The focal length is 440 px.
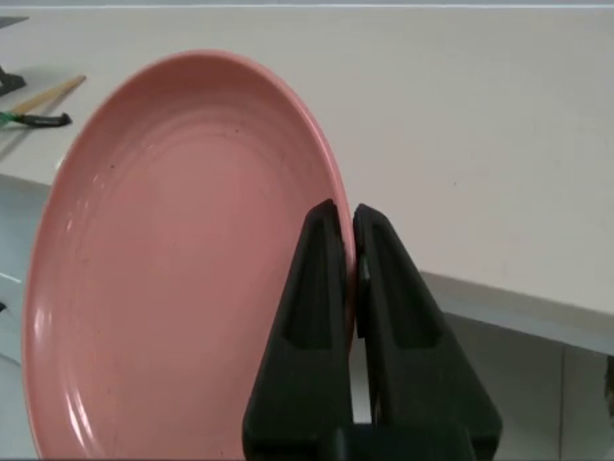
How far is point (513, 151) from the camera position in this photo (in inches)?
13.94

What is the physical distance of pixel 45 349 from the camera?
182mm

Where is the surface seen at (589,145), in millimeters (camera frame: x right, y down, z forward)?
(231, -69, 349)

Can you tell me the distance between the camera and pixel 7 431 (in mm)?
1066

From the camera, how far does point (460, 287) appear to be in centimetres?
25.0

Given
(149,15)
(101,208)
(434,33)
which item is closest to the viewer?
(101,208)

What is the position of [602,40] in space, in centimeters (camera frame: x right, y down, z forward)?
(36.6, -23.5, 52.6)

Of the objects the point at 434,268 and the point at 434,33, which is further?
the point at 434,33

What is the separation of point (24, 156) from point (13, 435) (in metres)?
0.932

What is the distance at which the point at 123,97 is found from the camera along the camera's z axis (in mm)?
164

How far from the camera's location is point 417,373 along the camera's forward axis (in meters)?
0.073

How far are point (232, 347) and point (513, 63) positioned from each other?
0.500 metres

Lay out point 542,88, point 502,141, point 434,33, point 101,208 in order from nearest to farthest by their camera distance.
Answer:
point 101,208 < point 502,141 < point 542,88 < point 434,33

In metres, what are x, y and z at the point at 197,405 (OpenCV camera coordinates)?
(-0.039, 0.062, 0.153)

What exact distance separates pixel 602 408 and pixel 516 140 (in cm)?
25.0

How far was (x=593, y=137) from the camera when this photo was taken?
1.173ft

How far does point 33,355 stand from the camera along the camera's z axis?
0.181 meters

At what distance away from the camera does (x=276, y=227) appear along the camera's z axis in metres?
0.143

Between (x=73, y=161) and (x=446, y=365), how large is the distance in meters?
0.167

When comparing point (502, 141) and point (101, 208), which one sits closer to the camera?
point (101, 208)

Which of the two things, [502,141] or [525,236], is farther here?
[502,141]

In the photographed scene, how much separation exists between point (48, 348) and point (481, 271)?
0.224 m

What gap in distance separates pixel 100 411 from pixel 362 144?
29.3cm
